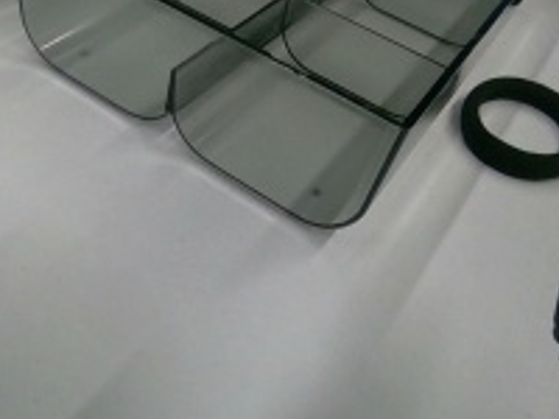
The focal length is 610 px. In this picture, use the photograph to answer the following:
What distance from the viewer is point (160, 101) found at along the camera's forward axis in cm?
17.1

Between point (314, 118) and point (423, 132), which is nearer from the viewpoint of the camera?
point (314, 118)

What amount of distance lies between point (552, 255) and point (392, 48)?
0.315ft

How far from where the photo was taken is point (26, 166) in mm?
162

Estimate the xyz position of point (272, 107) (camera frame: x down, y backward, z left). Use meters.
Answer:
(-0.025, -0.147, 0.002)

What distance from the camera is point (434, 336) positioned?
0.157 m

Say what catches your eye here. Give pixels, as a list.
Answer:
- ring (529,127)

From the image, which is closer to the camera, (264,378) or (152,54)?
(264,378)

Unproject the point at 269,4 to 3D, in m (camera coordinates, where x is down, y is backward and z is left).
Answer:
(-0.065, -0.189, 0.003)

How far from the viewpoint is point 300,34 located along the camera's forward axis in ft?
0.703

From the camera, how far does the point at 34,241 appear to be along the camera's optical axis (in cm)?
14.7

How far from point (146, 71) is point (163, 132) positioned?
0.023 metres

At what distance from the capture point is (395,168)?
19.3 cm

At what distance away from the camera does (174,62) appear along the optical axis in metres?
0.156

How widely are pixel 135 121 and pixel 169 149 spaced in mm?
15

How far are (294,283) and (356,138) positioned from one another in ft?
0.135

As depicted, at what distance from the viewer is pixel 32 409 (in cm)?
12.2
